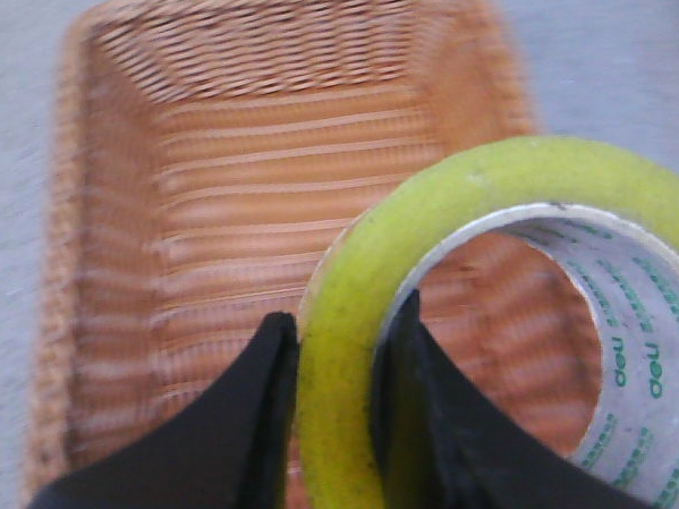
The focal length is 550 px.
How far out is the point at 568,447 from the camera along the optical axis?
24.4cm

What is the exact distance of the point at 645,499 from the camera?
13.6 centimetres

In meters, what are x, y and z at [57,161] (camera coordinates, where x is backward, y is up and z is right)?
(-0.264, 0.044, -0.133)

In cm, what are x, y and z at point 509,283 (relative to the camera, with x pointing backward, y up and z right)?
(-29.0, -1.5, 8.9)

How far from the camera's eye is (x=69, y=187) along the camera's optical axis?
260 millimetres

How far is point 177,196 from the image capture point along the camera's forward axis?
32.8cm

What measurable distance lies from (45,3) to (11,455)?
1.006 ft

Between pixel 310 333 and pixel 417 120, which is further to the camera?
pixel 417 120

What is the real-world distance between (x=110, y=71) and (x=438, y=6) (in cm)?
18.8

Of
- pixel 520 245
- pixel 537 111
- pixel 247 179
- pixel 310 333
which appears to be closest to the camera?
pixel 310 333

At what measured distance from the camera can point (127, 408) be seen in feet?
0.862

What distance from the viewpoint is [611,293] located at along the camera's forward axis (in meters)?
0.154

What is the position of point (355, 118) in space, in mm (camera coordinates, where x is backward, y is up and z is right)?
(-351, 87, 10)

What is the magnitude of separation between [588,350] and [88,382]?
0.215 metres

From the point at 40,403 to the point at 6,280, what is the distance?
123 millimetres

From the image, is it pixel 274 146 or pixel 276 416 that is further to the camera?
pixel 274 146

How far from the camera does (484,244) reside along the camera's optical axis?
0.305 metres

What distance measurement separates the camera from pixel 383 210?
0.114 metres

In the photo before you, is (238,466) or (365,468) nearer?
(238,466)

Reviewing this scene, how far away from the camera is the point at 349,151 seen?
0.342 meters

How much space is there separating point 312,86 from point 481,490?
1.056ft

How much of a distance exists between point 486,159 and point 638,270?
2.04 inches

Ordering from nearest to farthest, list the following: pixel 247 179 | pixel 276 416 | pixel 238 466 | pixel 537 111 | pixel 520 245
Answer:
pixel 238 466 < pixel 276 416 < pixel 520 245 < pixel 247 179 < pixel 537 111
